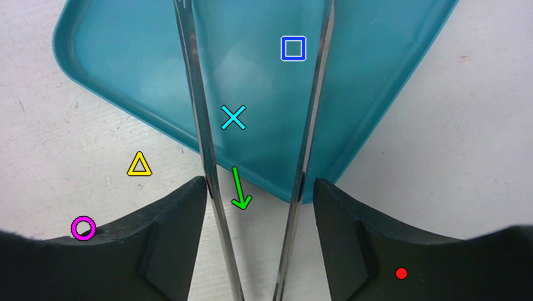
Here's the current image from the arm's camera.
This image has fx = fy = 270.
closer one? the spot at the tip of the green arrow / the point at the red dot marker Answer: point at the red dot marker
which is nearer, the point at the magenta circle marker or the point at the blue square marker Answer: point at the blue square marker
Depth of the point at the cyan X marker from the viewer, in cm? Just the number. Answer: 16.8
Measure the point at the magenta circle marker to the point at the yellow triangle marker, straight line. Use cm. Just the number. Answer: 6.3
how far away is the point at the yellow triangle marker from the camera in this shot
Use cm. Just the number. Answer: 17.7
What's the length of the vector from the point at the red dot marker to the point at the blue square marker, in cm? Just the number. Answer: 13.6
